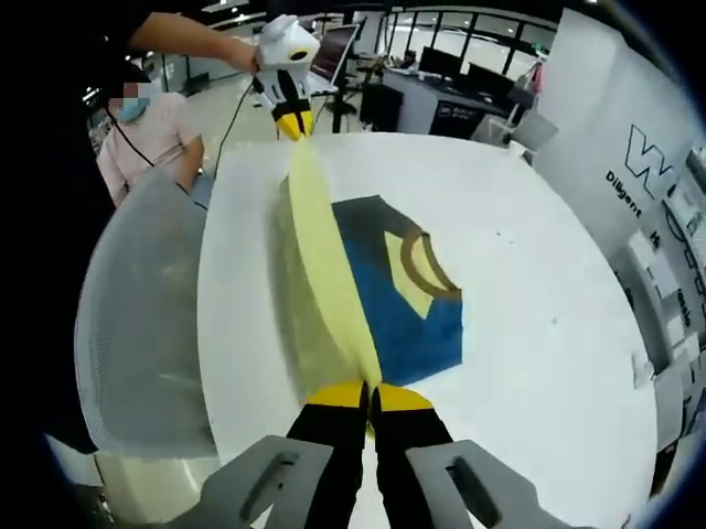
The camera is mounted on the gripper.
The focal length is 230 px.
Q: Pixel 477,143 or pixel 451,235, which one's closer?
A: Pixel 451,235.
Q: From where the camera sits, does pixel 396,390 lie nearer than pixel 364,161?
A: Yes.
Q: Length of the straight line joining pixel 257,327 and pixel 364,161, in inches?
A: 17.9in.
